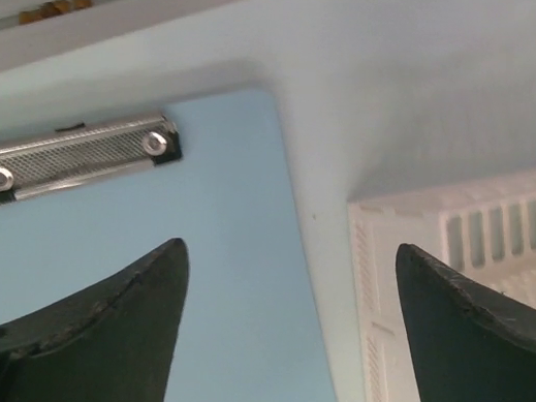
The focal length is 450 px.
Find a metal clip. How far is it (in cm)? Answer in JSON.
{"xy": [70, 158], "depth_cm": 21.4}
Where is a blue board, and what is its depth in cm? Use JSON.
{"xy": [60, 253], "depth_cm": 22.6}
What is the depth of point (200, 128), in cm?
24.7
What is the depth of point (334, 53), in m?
0.301
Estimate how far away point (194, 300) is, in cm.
26.0
